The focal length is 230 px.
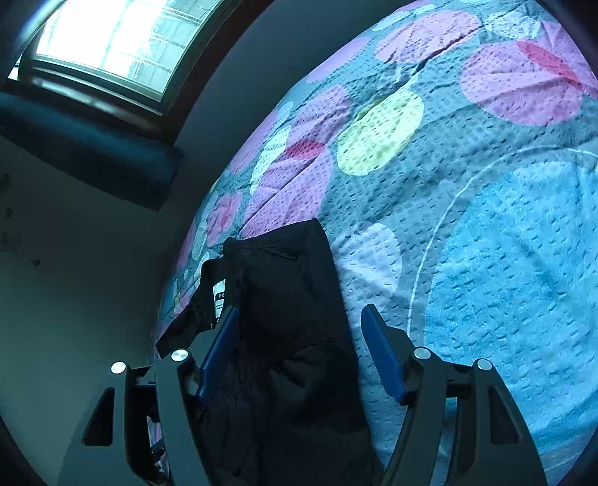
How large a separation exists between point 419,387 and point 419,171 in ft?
0.421

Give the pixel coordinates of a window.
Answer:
(112,41)

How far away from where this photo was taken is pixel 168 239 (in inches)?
43.07

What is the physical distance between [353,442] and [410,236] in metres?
0.127

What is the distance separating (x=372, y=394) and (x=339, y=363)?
28mm

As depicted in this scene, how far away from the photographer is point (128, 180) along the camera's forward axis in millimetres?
600

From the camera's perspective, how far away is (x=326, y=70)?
0.989 ft

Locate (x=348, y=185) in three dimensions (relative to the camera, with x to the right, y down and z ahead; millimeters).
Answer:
(38, -54, 185)

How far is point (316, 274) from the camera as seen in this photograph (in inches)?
6.61

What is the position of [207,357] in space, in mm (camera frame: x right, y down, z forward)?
(-35, 40, 74)

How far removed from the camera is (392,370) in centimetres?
7.0

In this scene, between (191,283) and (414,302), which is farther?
(191,283)

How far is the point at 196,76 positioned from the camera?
18.90 inches

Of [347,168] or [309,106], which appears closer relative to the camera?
[347,168]

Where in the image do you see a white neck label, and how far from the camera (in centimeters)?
(221, 295), 31.6 centimeters

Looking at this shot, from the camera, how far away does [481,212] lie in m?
0.093

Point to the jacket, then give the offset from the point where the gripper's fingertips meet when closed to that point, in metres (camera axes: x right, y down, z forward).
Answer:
(293, 311), offset (-0.008, 0.010, 0.039)

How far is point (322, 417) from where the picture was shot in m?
0.113

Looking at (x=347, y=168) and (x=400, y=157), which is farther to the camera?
(x=347, y=168)

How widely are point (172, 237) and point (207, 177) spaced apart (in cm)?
48.0
